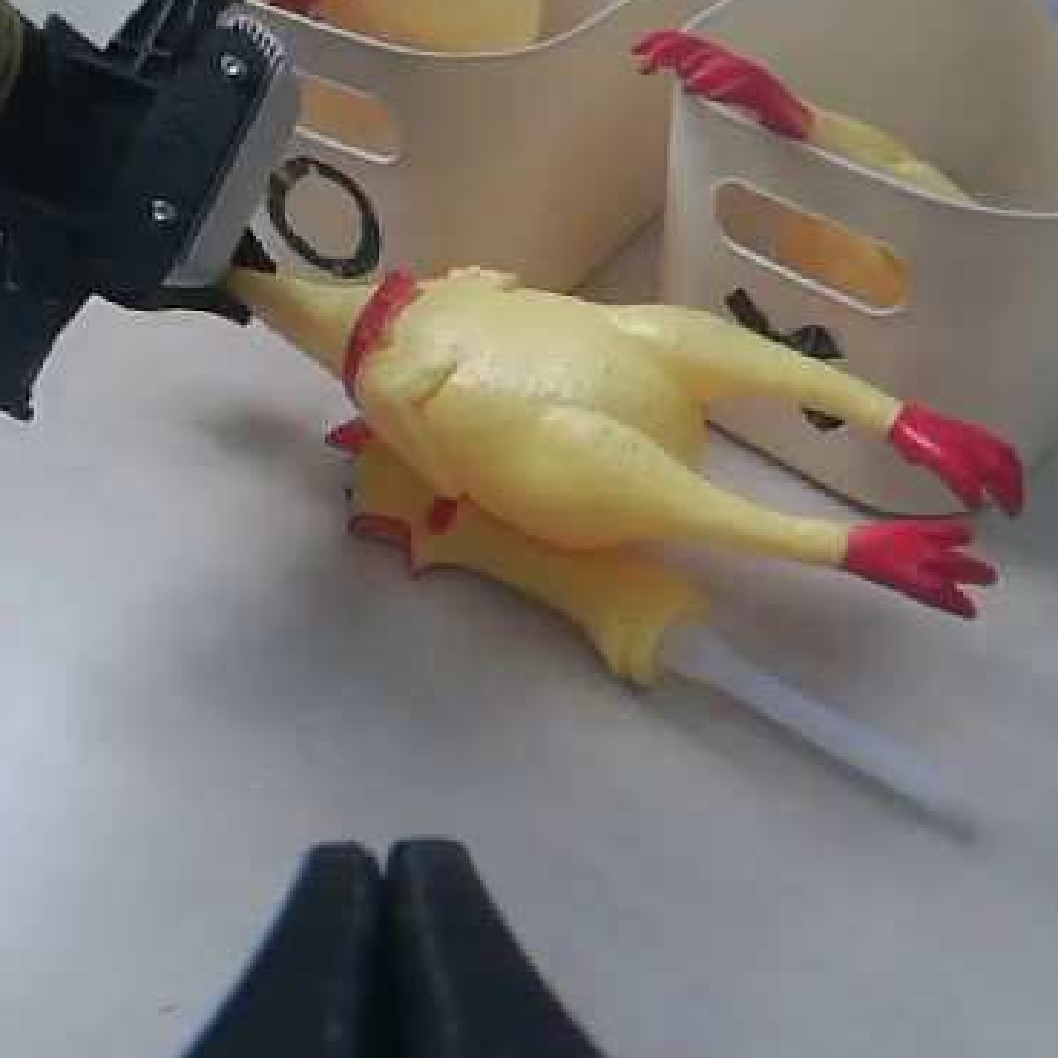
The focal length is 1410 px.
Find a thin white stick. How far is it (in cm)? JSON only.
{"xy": [697, 654], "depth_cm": 49.8}
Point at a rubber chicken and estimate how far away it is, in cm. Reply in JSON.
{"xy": [820, 251], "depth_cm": 50.4}
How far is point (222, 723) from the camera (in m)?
0.49
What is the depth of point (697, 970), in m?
0.42
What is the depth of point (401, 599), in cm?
52.6
